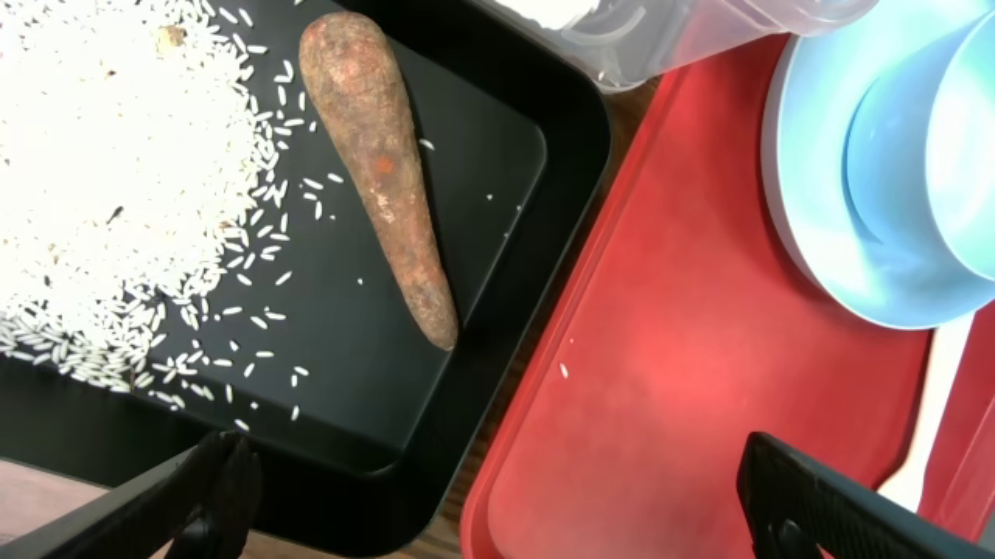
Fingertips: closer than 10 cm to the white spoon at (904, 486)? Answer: no
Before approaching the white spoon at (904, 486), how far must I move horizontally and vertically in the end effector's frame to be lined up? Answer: It's 225 mm right and 152 mm down.
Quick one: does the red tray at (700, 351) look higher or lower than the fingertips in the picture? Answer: The red tray at (700, 351) is higher in the picture.
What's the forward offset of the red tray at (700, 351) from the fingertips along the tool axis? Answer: Something like 133 mm.
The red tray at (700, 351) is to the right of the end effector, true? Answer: yes
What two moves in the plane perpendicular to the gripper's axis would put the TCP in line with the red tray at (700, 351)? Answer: You'd move 99 mm right and 66 mm down.
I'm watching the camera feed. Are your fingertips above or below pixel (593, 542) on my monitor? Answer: In the photo, the fingertips are above pixel (593, 542).
